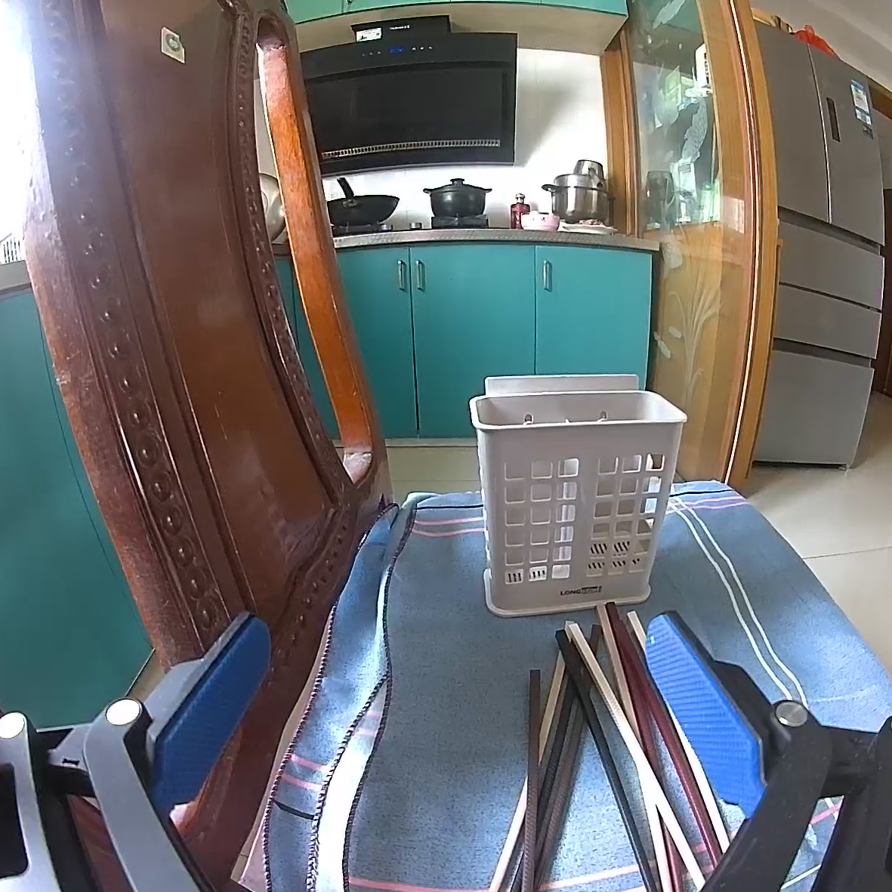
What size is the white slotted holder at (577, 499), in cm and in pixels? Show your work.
Physical size ~ 17.8 cm
Opposite edges: (574, 375), (590, 607)
Apparent size = sqrt((590 - 574)**2 + (607 - 375)**2) = 233 px
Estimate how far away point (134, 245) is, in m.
0.136
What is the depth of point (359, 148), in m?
1.509
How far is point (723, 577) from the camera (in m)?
0.342
